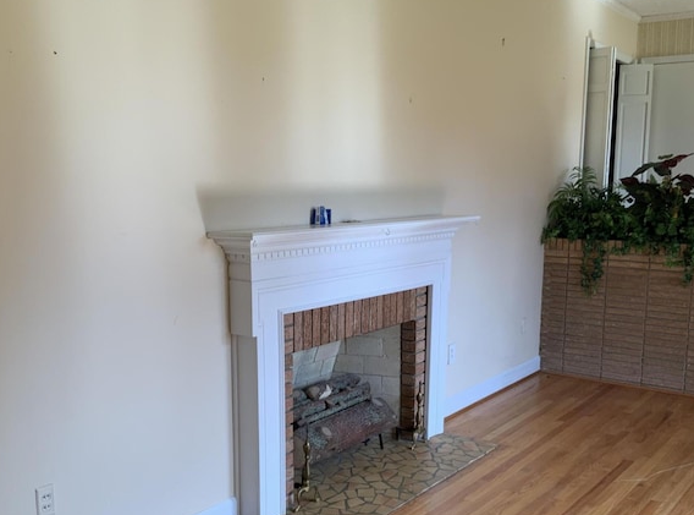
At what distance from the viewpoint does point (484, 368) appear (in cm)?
421

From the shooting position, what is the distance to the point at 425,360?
349 centimetres

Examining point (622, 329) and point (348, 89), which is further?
point (622, 329)

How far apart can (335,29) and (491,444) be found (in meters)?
2.13

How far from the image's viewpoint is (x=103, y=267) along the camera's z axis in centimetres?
213

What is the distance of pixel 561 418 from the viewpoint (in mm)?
3872

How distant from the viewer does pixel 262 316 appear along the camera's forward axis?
2.53m

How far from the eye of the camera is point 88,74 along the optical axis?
79.8 inches

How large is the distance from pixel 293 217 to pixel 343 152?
1.34ft

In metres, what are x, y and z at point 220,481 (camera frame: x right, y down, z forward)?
(-0.48, 0.84, 2.61)

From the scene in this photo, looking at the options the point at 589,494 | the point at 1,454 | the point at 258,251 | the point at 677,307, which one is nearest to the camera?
the point at 1,454

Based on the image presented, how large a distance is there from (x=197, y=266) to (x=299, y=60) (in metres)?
0.91

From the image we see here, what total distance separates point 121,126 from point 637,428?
3.08 meters

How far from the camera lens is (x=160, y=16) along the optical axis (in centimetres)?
221

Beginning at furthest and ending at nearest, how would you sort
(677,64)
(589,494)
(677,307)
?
(677,64) → (677,307) → (589,494)

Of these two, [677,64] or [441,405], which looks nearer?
[441,405]

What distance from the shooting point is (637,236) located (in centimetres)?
429

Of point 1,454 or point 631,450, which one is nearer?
point 1,454

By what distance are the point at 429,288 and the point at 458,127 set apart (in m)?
0.91

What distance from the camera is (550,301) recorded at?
4.77 metres

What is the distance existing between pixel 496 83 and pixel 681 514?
7.86 ft

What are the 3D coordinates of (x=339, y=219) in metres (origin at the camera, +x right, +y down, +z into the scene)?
(-0.03, -0.16, 2.99)

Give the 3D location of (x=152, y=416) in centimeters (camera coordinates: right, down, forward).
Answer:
(-65, 53, 233)
